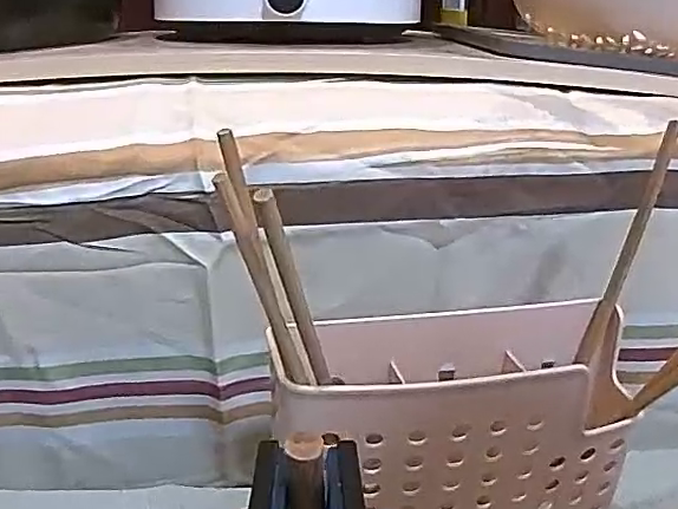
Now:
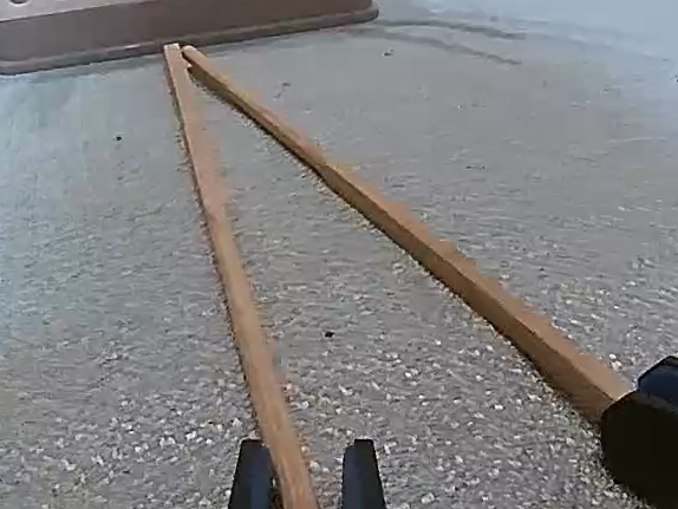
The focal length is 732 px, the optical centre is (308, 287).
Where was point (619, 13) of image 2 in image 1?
out of view
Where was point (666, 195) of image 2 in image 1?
out of view
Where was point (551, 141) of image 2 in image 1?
out of view
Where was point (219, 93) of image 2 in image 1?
out of view
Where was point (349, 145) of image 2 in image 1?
out of view
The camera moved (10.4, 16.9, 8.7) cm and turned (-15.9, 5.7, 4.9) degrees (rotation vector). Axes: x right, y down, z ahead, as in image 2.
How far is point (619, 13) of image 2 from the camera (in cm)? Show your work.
Match in image 1: out of view, so can't triangulate
Estimated depth: about 36.0 cm
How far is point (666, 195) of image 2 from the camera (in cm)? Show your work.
Match in image 1: out of view, so can't triangulate
Estimated depth: about 21.2 cm
